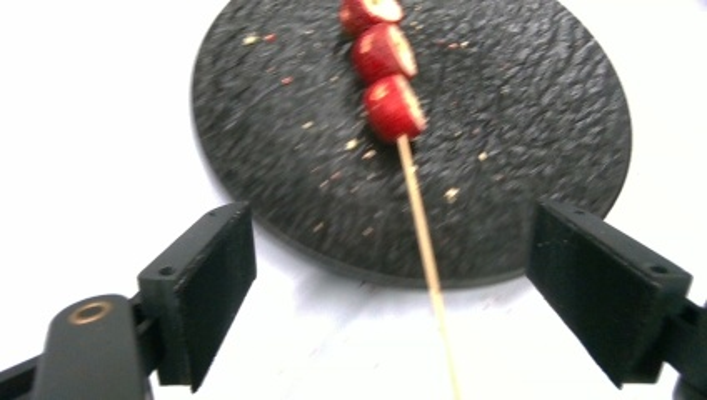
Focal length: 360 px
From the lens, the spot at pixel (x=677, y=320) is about 6.3 cm away.
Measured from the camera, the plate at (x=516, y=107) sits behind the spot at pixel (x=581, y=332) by 10.2 cm.
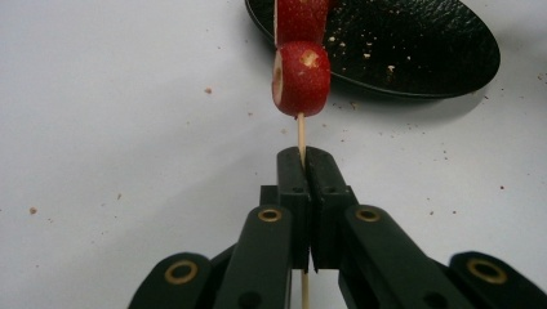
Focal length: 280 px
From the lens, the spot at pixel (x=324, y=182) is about 8.0 cm away.
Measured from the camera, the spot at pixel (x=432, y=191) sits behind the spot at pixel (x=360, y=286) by 9.2 cm.
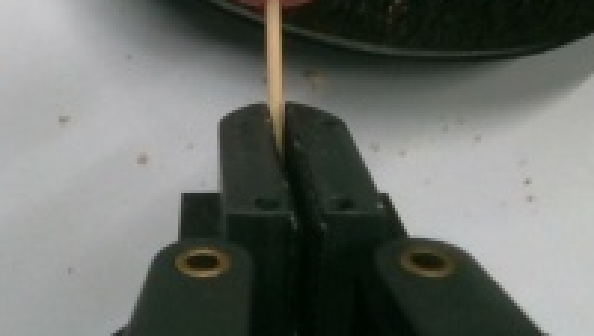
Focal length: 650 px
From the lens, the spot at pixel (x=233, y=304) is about 6.5 cm away.
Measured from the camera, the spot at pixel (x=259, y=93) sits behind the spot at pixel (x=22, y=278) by 4.4 cm.
